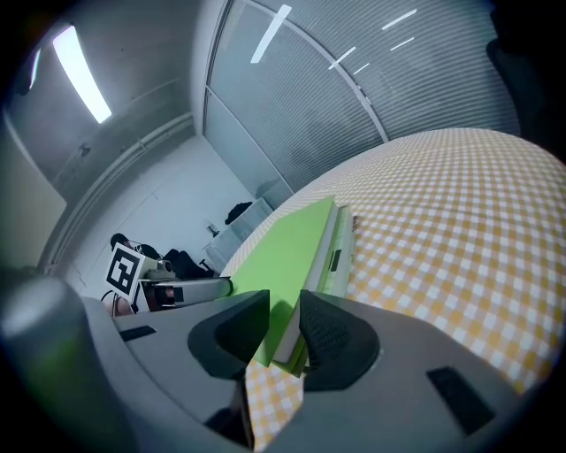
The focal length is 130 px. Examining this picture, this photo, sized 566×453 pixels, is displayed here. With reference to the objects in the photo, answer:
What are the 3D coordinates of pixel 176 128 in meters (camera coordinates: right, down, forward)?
(-1.817, -1.647, 1.611)

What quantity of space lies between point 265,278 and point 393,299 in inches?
5.33

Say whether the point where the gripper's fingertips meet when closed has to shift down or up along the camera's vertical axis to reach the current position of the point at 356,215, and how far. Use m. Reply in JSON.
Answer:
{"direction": "up", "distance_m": 0.073}

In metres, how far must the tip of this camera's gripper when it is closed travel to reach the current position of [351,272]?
0.109

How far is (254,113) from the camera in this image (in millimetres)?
1053

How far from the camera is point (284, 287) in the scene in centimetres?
12.1

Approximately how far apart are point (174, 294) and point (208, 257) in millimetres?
2463

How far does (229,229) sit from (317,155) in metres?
1.561

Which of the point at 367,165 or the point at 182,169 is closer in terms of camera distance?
the point at 367,165

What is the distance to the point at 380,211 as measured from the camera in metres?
0.204

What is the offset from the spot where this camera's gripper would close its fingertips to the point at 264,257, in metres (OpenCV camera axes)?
(-0.018, -0.009, 0.071)

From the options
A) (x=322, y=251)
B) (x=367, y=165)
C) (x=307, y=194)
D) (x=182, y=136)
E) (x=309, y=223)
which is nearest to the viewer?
(x=322, y=251)

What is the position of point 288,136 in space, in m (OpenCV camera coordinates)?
(0.047, -0.774, 1.041)

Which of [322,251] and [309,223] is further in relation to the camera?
[309,223]

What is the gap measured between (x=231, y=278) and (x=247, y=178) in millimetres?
2121

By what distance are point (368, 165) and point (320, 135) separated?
646 mm

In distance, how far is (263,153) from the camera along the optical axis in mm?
1410

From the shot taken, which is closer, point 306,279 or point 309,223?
point 306,279

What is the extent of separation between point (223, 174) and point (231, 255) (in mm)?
1471

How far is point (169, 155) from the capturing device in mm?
1849

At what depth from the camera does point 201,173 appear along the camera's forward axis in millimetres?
2117

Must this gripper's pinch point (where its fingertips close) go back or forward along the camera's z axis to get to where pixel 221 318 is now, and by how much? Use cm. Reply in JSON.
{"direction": "back", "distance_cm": 4.8}

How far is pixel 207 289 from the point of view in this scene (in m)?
0.161

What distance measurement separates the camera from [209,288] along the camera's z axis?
0.163 metres

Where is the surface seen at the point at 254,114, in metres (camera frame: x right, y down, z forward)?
(-0.281, -1.074, 1.063)

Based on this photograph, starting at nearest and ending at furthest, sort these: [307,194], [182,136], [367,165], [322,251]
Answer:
[322,251] → [367,165] → [307,194] → [182,136]

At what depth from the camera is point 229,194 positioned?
2345mm
